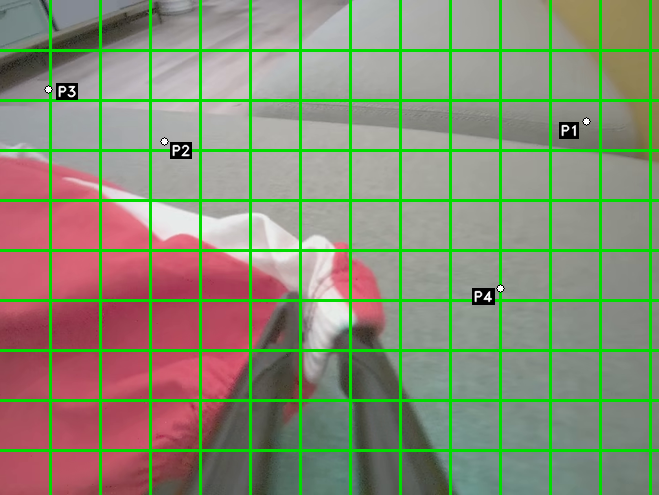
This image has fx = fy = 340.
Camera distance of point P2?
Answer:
0.306 m
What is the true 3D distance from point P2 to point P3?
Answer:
1.940 m
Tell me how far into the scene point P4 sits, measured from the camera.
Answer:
0.176 m
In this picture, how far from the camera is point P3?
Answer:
1.629 m
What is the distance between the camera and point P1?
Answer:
0.435 m
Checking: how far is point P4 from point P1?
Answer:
0.388 m
